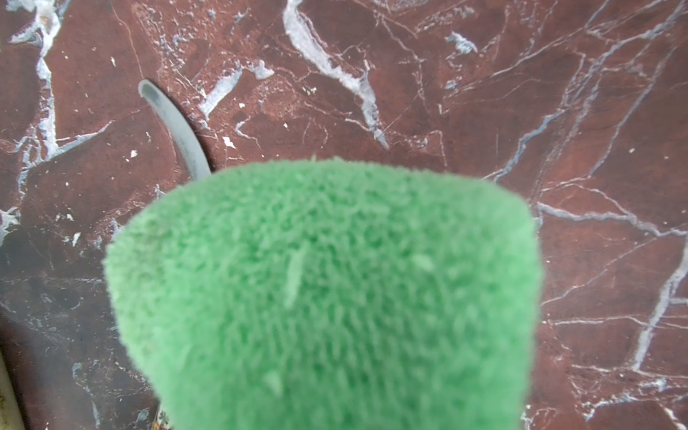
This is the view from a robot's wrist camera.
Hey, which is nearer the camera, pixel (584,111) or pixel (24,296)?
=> pixel (584,111)
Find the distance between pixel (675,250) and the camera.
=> 16.6 cm
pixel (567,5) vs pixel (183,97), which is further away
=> pixel (183,97)
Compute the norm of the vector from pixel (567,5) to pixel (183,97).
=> 20.8 cm
